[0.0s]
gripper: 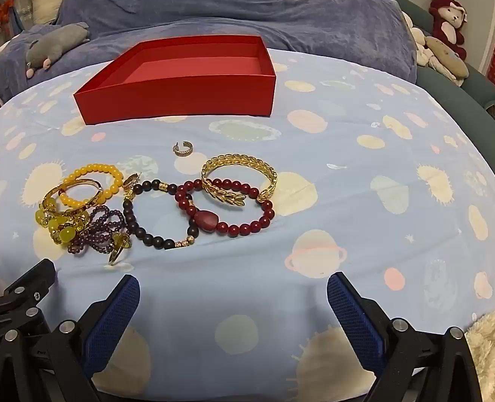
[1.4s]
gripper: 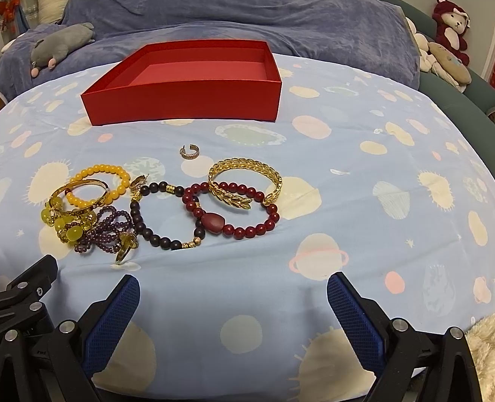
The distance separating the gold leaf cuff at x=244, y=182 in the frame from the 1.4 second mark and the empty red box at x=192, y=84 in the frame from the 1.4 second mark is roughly 12.2 cm.
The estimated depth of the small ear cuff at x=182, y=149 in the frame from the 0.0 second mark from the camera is 21.1 cm.
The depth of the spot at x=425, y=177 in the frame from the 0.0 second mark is 21.3 cm.
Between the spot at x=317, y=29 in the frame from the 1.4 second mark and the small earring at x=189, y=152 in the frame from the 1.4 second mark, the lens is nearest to the small earring at x=189, y=152 in the frame from the 1.4 second mark.
